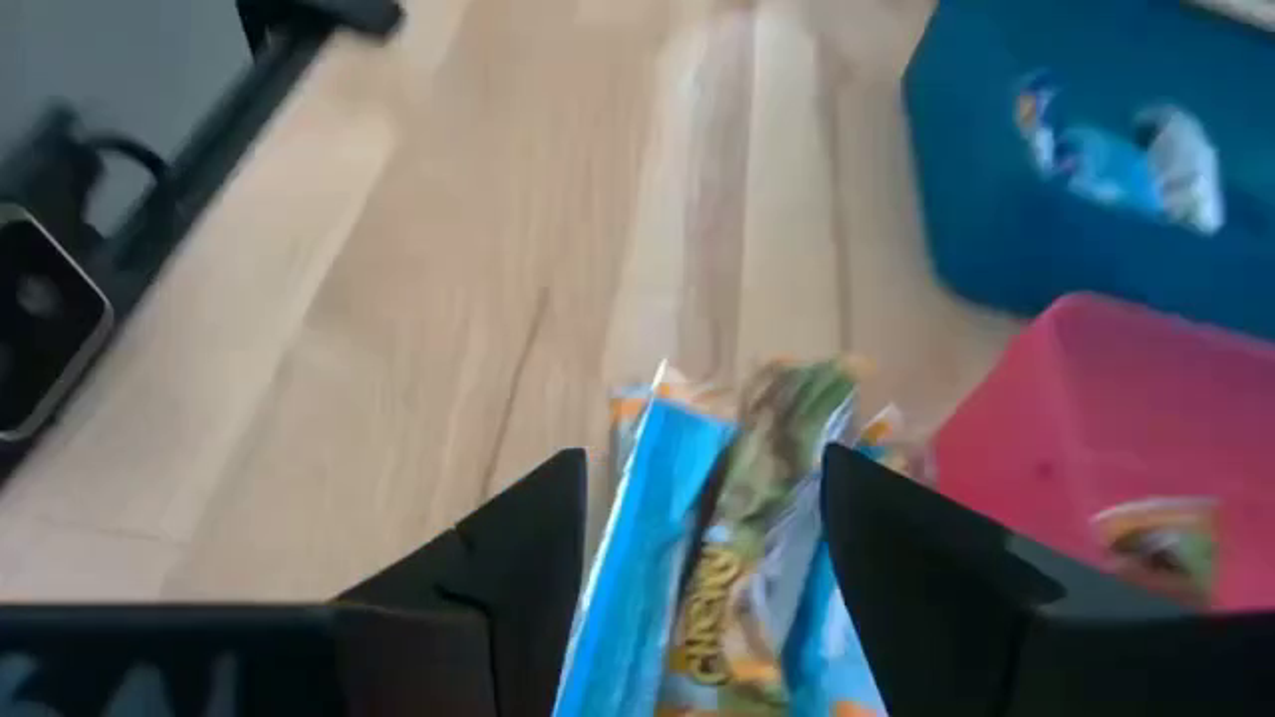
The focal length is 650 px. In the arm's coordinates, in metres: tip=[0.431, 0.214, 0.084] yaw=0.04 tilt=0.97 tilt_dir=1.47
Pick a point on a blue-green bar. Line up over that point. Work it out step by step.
Blue-green bar: pixel (726, 538)
Going straight down, the gripper lands at: (632, 574)
Offset right in the picture: about 0.026 m
Offset up in the picture: about 0.012 m
Picture right, in the arm's axes = (cos(yaw), sin(yaw)) = (cos(0.04), sin(0.04)) = (0.999, 0.040)
Picture up, in the arm's axes = (-sin(yaw), cos(yaw)) = (-0.040, 0.999)
Move = offset right * picture right + offset up * picture up = 0.026 * (0.999, 0.040) + 0.012 * (-0.040, 0.999) = (0.025, 0.013) m
New position = tip + move = (0.431, 0.214) + (0.025, 0.013) = (0.456, 0.227) m
Length of the move = sqrt(0.025^2 + 0.013^2) = 0.028 m
Lined up before the move (within 0.02 m)? 0.028 >= 0.02, so no
